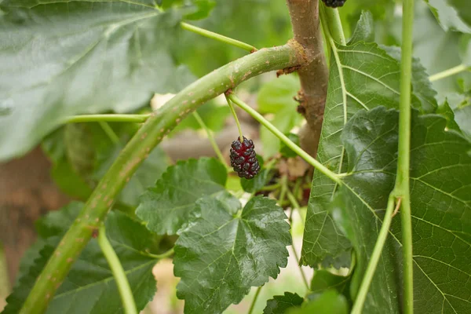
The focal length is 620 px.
Operator: Estimate the true distance between the green mulberry leaf near (357,92) and the ripe dark mulberry near (244,158). Give it in cm.
Robot: 6.9 centimetres
Operator: Any idea how wide the ripe dark mulberry near (244,158) is (cm)?
Robot: 1.3 centimetres
Operator: What's the physical length of the ripe dark mulberry near (244,158) (cm)?
Robot: 2.2 centimetres
Operator: How long is the green mulberry leaf near (357,92) (cm)?
Robot: 13.1 centimetres
